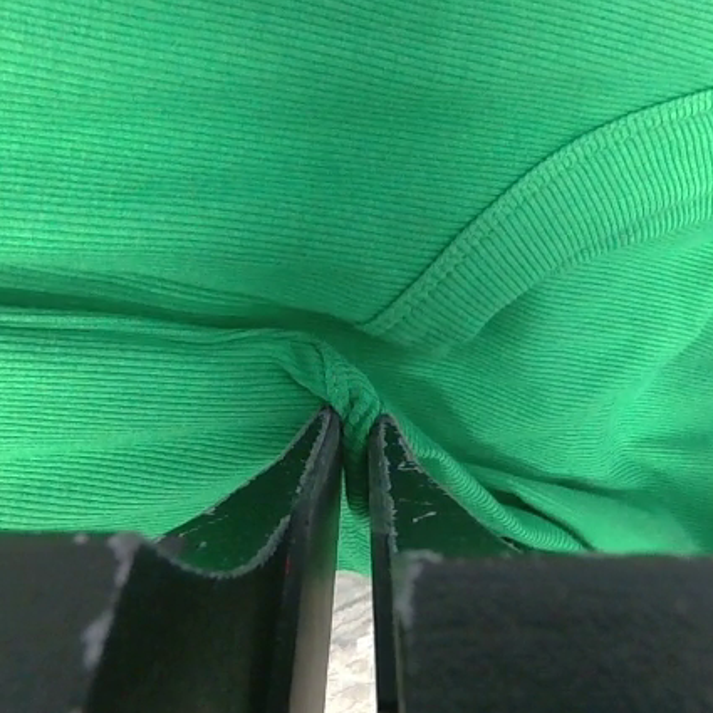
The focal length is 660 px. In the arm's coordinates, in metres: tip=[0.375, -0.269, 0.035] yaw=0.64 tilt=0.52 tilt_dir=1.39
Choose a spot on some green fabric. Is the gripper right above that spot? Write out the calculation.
Green fabric: pixel (537, 200)
Spot straight below the gripper: (339, 395)
Gap right in the picture ≈ 0.050 m
Gap up in the picture ≈ 0.042 m
Picture right, in the arm's axes = (cos(yaw), sin(yaw)) = (cos(0.64), sin(0.64)) = (0.802, 0.597)
Picture up, in the arm's axes = (-sin(yaw), cos(yaw)) = (-0.597, 0.802)
Move = gap right · picture right + gap up · picture up = 0.050 · (0.802, 0.597) + 0.042 · (-0.597, 0.802) = (0.015, 0.064) m
Target = tip + move = (0.375, -0.269) + (0.015, 0.064) = (0.390, -0.205) m
Distance to move = √(0.015² + 0.064²) = 0.066 m
Lined up (within 0.02 m)? 0.066 ≥ 0.02, so no
